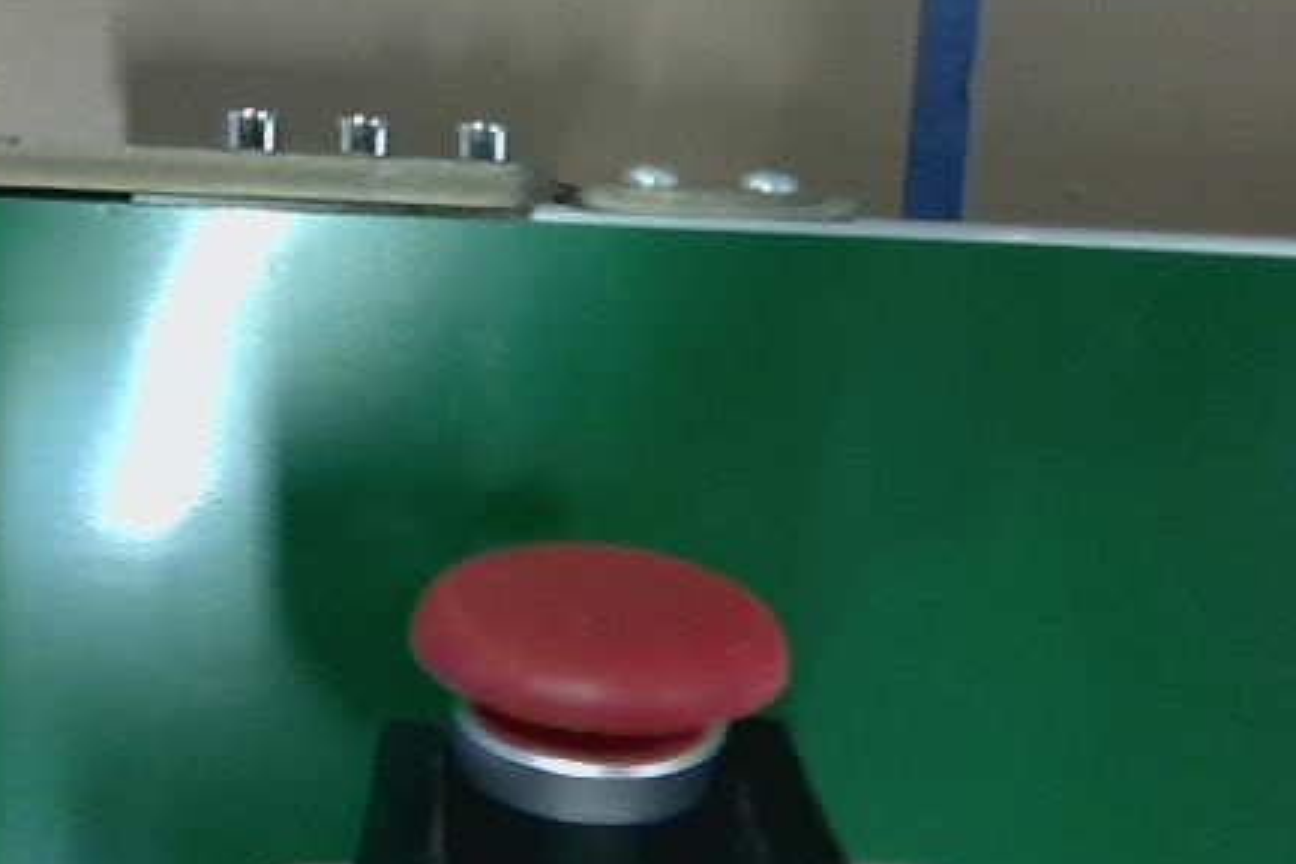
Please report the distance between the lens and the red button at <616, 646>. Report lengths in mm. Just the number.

146

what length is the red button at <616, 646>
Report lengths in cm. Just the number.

4.0

